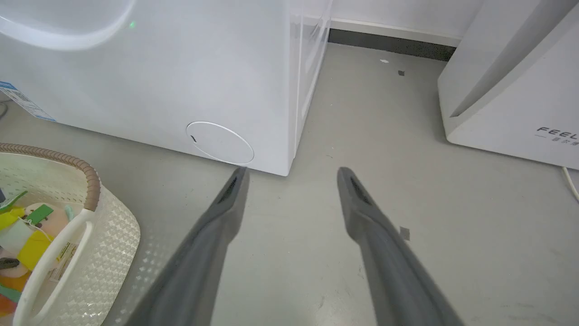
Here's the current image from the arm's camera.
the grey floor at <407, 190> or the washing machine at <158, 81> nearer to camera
The washing machine
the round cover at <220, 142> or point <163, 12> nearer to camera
Point <163, 12>
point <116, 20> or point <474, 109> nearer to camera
Point <116, 20>
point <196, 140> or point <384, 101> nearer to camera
Point <196, 140>
